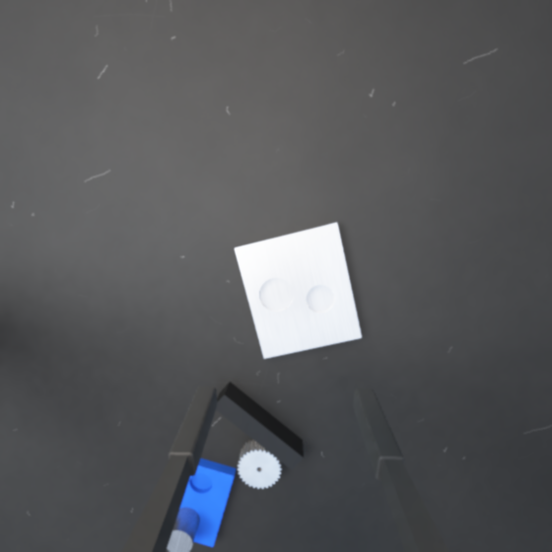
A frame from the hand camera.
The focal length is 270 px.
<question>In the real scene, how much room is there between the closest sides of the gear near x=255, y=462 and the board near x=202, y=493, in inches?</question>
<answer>0.3 in</answer>
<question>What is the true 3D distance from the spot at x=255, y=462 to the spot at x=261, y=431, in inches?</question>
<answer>1.6 in</answer>
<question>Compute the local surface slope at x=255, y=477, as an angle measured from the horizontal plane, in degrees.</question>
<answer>0 deg</answer>
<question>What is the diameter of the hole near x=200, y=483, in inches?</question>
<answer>0.9 in</answer>
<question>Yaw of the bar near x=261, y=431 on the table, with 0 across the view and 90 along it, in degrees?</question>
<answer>40 deg</answer>
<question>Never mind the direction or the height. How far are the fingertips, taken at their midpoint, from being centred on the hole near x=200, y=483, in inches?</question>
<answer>7.4 in</answer>
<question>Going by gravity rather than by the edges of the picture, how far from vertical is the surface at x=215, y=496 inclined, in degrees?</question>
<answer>90 deg</answer>
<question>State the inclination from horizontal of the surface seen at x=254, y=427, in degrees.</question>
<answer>1 deg</answer>
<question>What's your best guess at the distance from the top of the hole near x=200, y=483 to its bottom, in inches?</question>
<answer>0.2 in</answer>
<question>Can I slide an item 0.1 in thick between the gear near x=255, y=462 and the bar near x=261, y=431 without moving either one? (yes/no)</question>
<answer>yes</answer>
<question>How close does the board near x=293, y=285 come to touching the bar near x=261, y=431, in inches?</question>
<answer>1.7 in</answer>
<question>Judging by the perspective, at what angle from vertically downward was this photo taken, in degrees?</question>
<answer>9 deg</answer>
